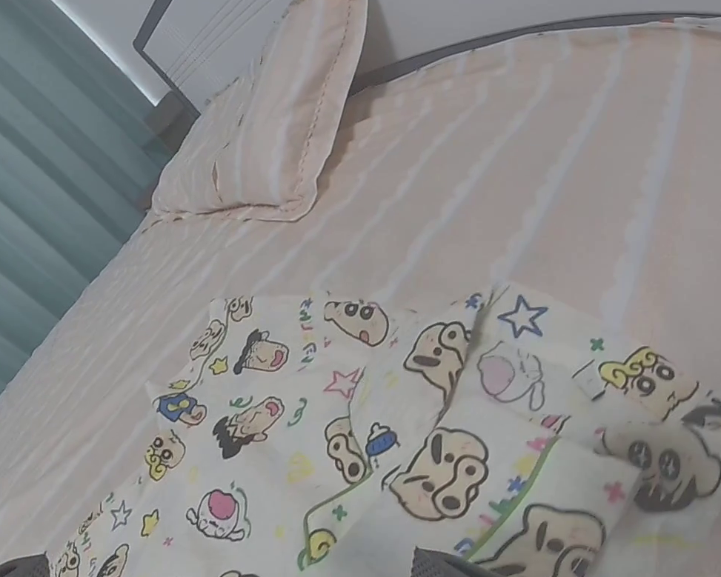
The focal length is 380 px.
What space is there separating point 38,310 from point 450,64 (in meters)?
1.52

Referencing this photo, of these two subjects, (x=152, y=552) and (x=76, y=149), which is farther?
(x=76, y=149)

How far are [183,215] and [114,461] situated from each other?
0.60 meters

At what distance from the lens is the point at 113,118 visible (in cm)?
129.5

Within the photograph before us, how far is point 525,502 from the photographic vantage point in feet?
0.47

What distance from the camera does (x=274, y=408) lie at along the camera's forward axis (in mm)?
274

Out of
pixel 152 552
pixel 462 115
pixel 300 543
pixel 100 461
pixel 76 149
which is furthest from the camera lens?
pixel 76 149

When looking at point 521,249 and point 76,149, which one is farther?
point 76,149

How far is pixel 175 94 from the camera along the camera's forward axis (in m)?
1.18

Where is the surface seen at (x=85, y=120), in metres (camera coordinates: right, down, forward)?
(-0.997, -0.724, 1.213)

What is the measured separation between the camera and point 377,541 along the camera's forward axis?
14.6 cm

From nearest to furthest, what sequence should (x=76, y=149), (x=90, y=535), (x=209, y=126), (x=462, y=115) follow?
1. (x=90, y=535)
2. (x=462, y=115)
3. (x=209, y=126)
4. (x=76, y=149)

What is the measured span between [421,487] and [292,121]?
1.695 feet

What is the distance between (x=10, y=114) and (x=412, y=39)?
1396mm

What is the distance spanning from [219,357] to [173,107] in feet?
4.20

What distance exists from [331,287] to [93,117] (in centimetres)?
149.1

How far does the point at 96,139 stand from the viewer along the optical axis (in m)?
1.25

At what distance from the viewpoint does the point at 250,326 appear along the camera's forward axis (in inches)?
13.78

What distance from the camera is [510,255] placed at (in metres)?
0.28

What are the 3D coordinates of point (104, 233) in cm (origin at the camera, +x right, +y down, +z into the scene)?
(-98.7, -26.4, 131.0)

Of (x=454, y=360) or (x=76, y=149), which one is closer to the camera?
(x=454, y=360)

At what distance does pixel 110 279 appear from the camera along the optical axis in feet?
2.94

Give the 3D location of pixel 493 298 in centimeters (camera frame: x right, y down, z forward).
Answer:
(8.0, 0.4, 23.8)
